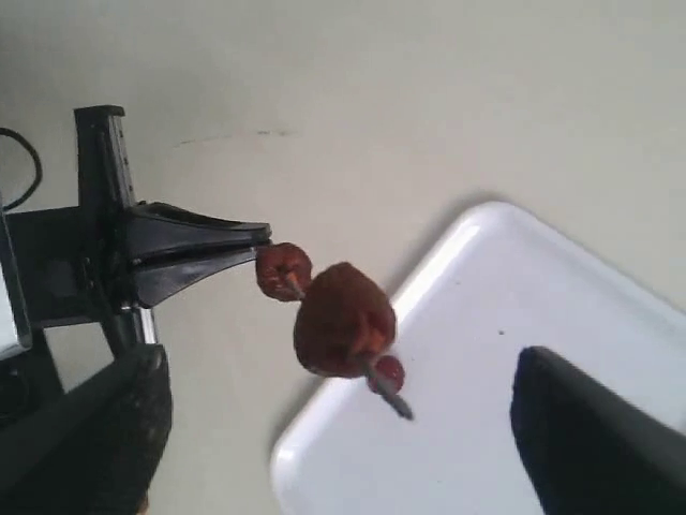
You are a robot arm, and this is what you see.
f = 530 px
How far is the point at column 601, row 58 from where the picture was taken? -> 35.4 cm
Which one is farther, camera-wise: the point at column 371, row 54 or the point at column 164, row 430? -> the point at column 371, row 54
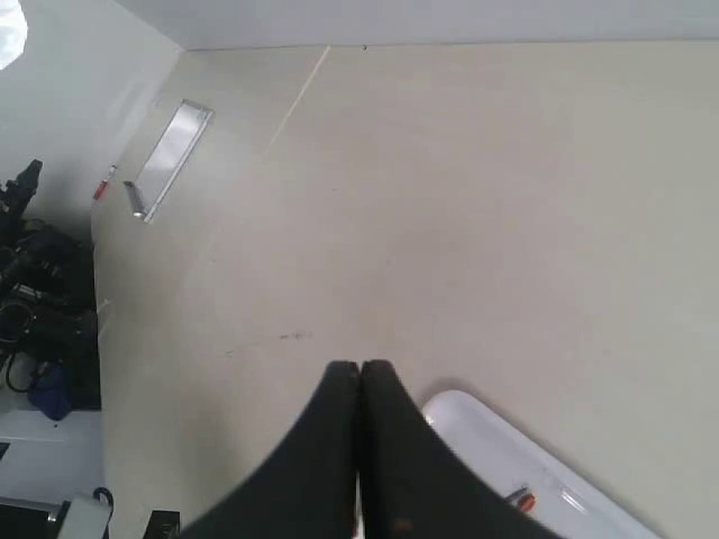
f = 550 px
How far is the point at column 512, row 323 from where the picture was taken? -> 36.6 cm
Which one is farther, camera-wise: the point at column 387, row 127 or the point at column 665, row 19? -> the point at column 387, row 127
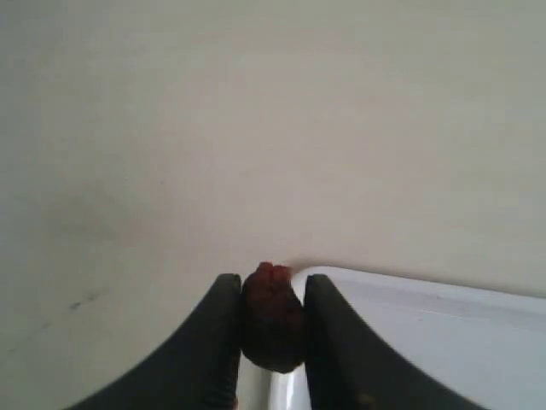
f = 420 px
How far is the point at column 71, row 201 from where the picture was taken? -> 43.7 cm
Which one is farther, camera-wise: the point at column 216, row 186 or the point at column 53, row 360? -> the point at column 53, row 360
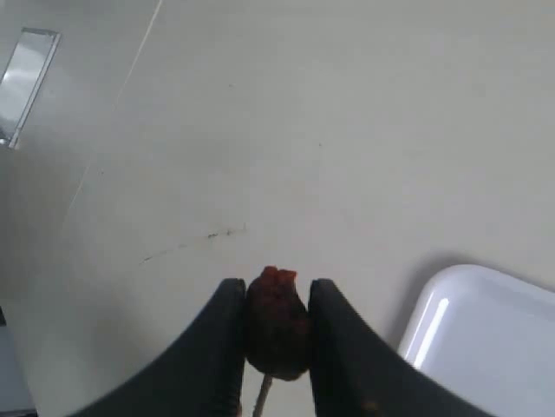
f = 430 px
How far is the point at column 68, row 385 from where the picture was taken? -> 55.0 cm
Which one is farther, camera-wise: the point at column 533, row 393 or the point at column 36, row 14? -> the point at column 36, row 14
